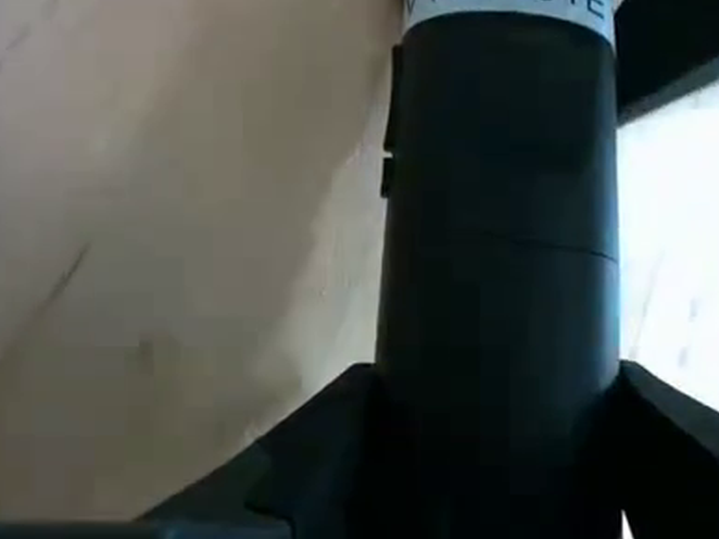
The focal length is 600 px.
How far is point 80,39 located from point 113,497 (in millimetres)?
59

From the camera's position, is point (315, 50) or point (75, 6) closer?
point (75, 6)

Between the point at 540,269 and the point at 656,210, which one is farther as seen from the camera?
the point at 656,210

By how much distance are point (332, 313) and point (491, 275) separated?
3.5cm

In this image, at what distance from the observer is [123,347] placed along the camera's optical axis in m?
0.085

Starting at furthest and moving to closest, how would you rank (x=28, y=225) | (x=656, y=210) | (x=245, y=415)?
(x=656, y=210)
(x=245, y=415)
(x=28, y=225)

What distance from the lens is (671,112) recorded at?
21.7 cm

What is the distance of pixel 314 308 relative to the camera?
0.107 metres

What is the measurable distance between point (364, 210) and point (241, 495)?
2.51 inches

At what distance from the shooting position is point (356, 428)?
81 millimetres

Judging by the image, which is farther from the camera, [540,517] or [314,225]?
[314,225]

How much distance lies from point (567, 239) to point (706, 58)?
6.1 centimetres

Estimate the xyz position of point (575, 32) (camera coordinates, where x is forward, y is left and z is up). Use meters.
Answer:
(0.094, -0.035, 0.038)

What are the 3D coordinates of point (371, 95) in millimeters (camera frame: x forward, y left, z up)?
(115, -3, 33)

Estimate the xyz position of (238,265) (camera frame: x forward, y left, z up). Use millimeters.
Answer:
(97, 18, 0)

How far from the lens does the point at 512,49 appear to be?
0.093 metres

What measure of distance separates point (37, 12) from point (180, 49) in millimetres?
17

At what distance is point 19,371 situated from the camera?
78 millimetres

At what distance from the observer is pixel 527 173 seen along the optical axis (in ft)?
0.290

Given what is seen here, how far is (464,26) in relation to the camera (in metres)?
0.096

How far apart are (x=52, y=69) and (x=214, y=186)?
24 mm

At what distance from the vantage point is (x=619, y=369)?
94 mm

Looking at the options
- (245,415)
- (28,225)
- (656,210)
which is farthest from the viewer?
(656,210)
